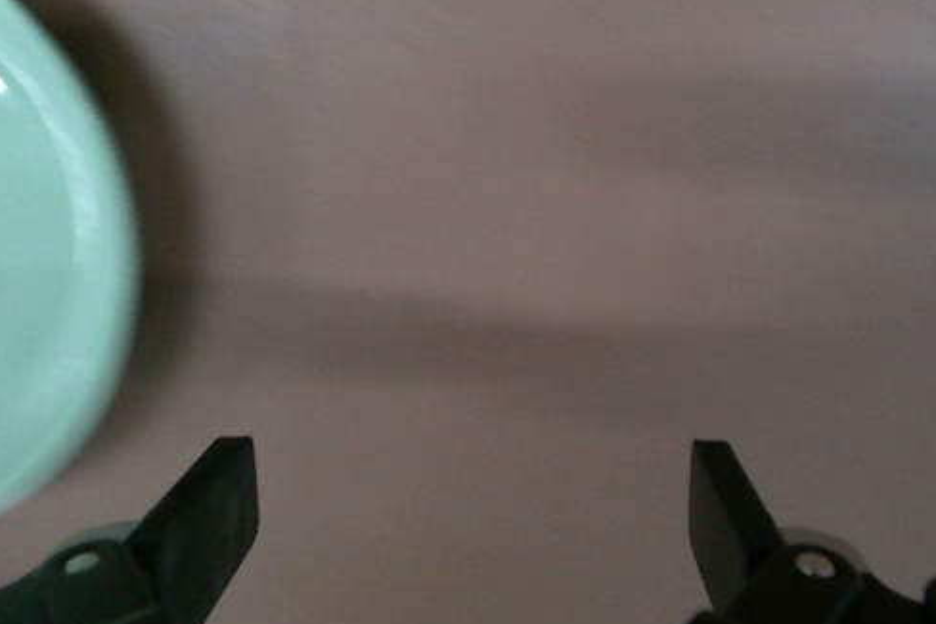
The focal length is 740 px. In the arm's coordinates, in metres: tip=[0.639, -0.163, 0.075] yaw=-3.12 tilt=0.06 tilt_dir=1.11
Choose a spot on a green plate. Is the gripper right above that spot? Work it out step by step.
Green plate: pixel (4, 395)
Where the gripper would land: (494, 360)
Gap right in the picture ~ -0.161 m
Gap up in the picture ~ -0.009 m
Picture right, in the arm's axes = (cos(yaw), sin(yaw)) = (cos(-3.12), sin(-3.12)) = (-1.000, -0.022)
Picture up, in the arm's axes = (-sin(yaw), cos(yaw)) = (0.022, -1.000)
Move = gap right * picture right + gap up * picture up = -0.161 * (-1.000, -0.022) + (-0.009) * (0.022, -1.000) = (0.161, 0.013) m
Goal = tip + move = (0.639, -0.163) + (0.161, 0.013) = (0.800, -0.150) m
Distance to move = sqrt(0.161**2 + 0.013**2) = 0.162 m
Lined up (within 0.02 m)? 0.162 >= 0.02, so no
